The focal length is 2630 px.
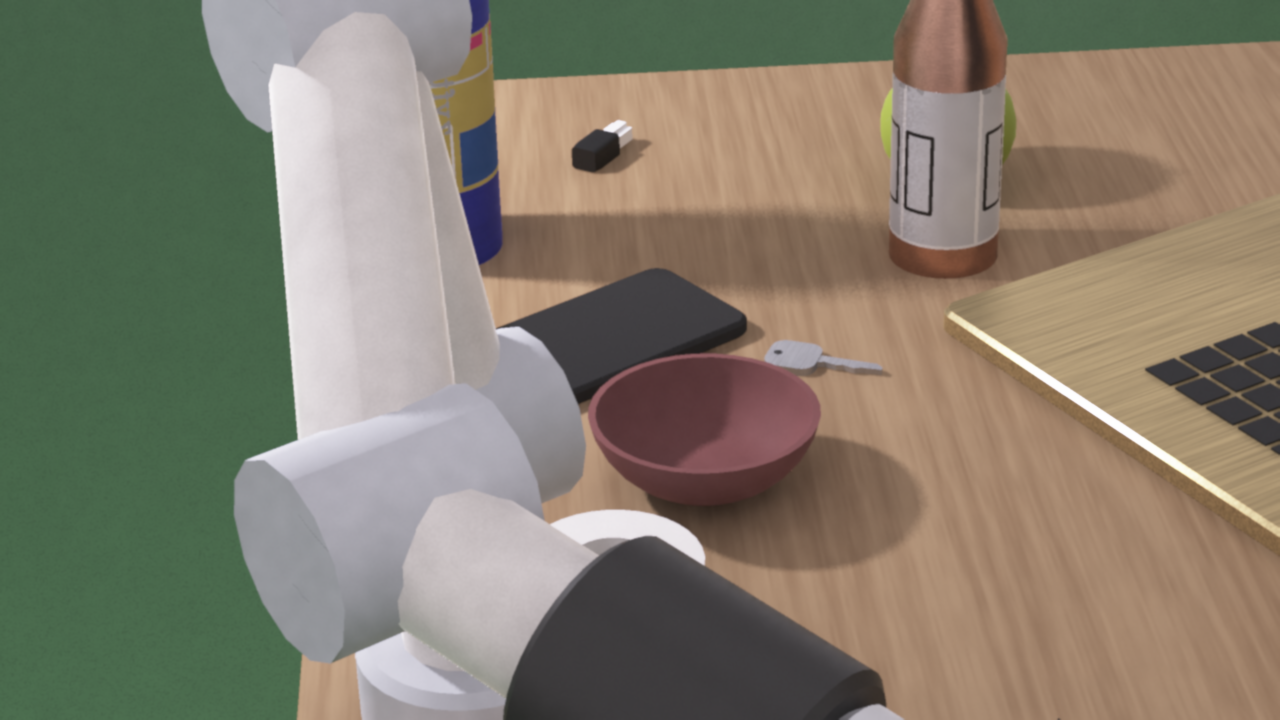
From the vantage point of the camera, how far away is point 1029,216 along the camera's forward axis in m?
1.258

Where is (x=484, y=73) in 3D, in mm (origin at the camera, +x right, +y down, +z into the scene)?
(-71, -130, 1191)

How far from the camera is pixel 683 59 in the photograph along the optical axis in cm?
305.6

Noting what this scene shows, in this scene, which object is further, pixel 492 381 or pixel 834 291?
pixel 834 291

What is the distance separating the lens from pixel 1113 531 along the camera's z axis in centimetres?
102.2

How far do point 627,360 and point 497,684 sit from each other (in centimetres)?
44.0

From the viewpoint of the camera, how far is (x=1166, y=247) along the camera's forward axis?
1.201 m

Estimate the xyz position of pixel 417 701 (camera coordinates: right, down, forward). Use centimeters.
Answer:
(-7.5, 11.5, 88.6)

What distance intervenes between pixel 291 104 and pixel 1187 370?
0.457 m

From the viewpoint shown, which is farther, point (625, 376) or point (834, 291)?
point (834, 291)

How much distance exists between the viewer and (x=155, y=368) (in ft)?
8.063

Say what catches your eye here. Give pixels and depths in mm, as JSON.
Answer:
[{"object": "bowl", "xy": [704, 426], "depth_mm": 1085}]

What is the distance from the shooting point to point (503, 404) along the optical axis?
0.855 metres

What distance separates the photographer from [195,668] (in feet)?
6.713

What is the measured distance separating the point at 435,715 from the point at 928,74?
1.367ft

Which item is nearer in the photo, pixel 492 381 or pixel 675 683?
pixel 675 683

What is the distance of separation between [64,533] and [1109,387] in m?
1.321

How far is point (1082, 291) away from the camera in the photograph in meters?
1.167
